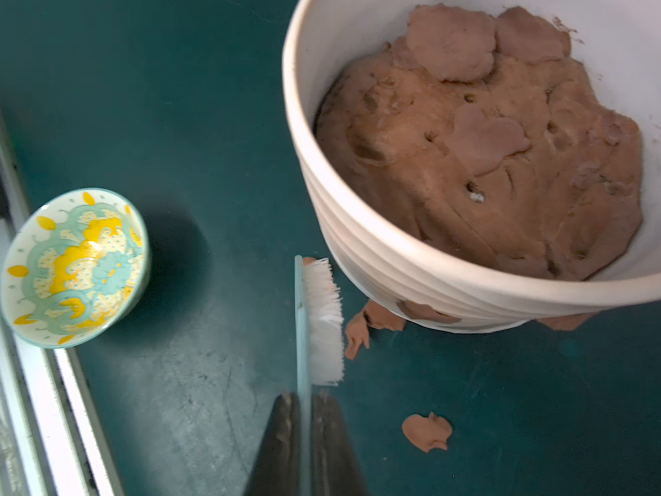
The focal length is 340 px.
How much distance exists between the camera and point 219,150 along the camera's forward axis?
1.117ft

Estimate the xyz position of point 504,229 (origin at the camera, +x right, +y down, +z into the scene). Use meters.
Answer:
(0.092, -0.010, 0.192)

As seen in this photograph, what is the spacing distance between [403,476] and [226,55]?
1.392 feet

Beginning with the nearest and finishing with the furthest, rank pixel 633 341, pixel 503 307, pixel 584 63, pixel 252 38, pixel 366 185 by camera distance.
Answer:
pixel 503 307, pixel 366 185, pixel 584 63, pixel 633 341, pixel 252 38

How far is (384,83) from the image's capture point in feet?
0.70

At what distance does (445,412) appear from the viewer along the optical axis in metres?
0.27

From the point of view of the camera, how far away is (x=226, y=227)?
316 mm

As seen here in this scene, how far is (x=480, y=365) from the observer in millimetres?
282

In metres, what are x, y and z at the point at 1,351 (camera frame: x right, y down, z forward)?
(-0.305, 0.090, 0.283)

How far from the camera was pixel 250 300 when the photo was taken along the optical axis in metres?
0.30

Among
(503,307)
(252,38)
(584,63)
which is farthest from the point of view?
(252,38)

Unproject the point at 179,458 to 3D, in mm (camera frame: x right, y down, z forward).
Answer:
(-120, 154, 262)

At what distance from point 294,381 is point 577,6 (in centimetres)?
30.2

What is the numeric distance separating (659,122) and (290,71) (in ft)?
0.67

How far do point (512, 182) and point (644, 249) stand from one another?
0.06 meters

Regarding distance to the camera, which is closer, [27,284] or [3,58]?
[27,284]

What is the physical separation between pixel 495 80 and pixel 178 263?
284 mm

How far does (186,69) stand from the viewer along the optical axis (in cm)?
37.3

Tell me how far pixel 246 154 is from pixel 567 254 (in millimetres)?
274

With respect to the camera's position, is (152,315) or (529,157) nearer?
(529,157)

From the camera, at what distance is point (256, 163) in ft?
1.10

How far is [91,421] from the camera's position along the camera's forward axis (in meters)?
0.27

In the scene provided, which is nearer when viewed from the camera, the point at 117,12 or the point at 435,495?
the point at 435,495
